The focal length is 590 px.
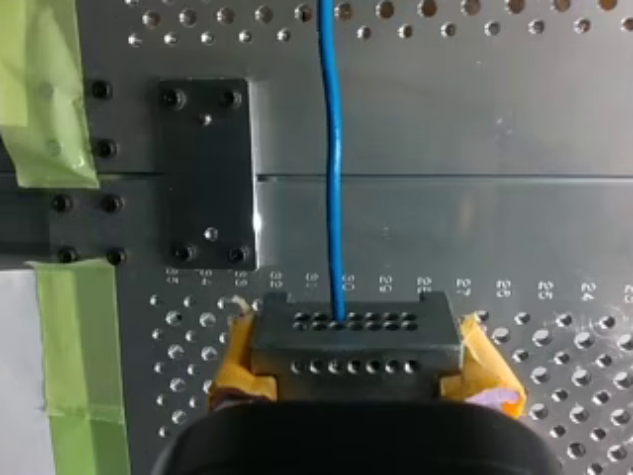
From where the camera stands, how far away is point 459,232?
29.7 centimetres

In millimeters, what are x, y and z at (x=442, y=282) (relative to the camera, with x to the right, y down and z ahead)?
(65, 23, 303)

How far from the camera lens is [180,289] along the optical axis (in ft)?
1.100

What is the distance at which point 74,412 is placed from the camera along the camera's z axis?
1.195ft

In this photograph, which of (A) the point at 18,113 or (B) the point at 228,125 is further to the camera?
(A) the point at 18,113

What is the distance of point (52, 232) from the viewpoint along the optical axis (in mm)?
346

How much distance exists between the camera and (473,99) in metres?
0.285

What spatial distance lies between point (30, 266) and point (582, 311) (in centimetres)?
30.3

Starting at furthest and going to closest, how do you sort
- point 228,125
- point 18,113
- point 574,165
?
point 18,113 > point 228,125 > point 574,165

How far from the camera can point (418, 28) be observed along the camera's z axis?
285 millimetres

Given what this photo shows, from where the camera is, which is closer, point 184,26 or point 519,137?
point 519,137

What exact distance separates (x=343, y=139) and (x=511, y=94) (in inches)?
3.29

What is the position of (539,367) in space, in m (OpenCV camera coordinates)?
(0.114, 0.066, 0.299)

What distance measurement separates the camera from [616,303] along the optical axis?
286mm

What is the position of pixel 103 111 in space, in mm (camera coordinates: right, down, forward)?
(-113, -67, 326)

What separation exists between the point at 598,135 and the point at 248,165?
171 millimetres

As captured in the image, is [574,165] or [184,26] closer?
[574,165]

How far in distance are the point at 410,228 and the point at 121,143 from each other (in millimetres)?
161

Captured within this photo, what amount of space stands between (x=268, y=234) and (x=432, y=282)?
90 mm

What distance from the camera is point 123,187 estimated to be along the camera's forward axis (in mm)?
332

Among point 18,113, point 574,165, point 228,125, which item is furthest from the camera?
point 18,113

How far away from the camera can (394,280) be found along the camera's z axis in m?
0.308
